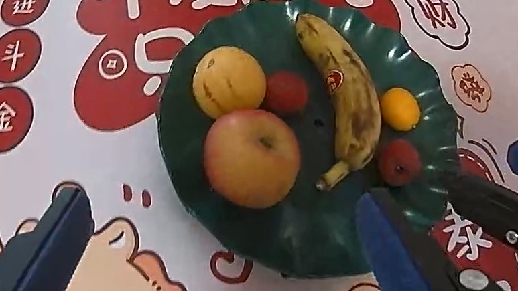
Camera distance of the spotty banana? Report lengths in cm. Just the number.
28.9
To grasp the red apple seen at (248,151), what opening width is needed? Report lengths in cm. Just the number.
6.2
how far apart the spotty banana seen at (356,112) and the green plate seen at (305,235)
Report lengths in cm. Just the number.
9.7
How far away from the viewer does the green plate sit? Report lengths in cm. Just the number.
26.5
